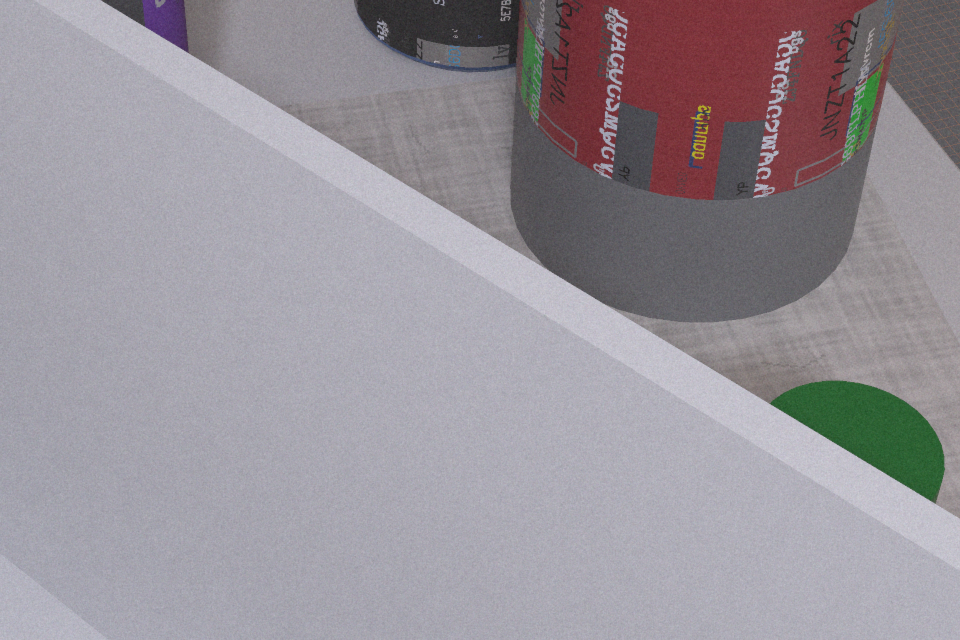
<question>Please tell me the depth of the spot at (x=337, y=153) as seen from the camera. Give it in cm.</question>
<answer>28.5</answer>
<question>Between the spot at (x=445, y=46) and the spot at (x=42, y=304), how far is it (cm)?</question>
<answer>22.1</answer>
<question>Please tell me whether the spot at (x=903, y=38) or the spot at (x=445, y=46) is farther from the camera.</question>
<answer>spot at (x=903, y=38)</answer>
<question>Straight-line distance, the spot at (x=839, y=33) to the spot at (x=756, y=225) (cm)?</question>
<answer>5.4</answer>
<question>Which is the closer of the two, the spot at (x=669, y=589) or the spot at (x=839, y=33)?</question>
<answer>spot at (x=669, y=589)</answer>
